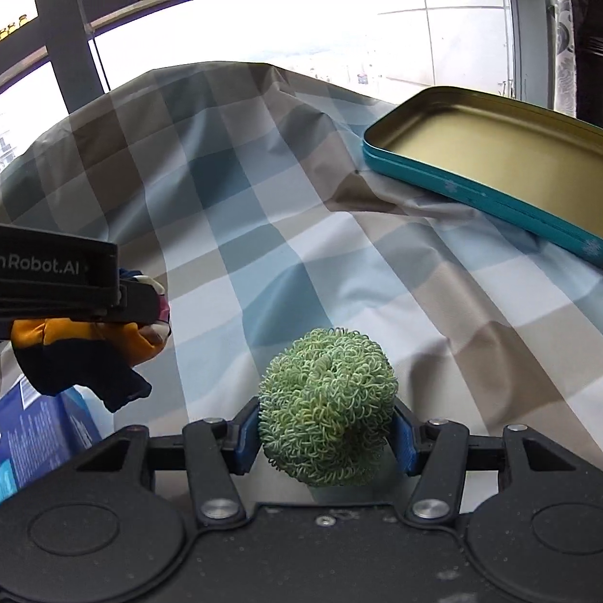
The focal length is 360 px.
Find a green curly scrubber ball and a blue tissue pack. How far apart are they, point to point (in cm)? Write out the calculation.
Green curly scrubber ball: at (327, 392), depth ≈ 11.1 cm
Blue tissue pack: at (30, 432), depth ≈ 15.8 cm
Gap in the image plane ≈ 19.1 cm
Depth gap = 15.8 − 11.1 = 4.7 cm
Straight-line distance = √(gap in the image plane² + depth gap²) = √(19.1² + 4.7²) = 19.7 cm
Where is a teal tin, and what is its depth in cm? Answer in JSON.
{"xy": [541, 171], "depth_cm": 31.9}
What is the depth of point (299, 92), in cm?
41.7
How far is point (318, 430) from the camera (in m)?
0.107
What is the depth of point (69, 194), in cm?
34.6
